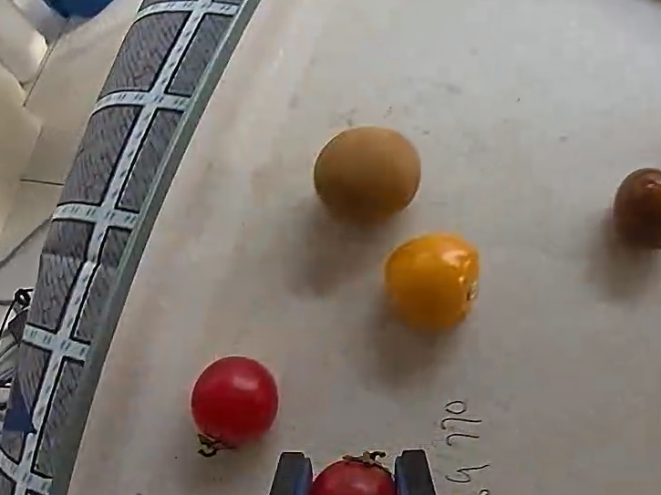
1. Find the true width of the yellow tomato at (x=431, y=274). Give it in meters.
0.022
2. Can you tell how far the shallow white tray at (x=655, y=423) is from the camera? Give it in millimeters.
142
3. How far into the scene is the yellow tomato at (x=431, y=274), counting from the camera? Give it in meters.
0.133
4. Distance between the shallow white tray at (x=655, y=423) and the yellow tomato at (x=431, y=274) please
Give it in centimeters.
7.9
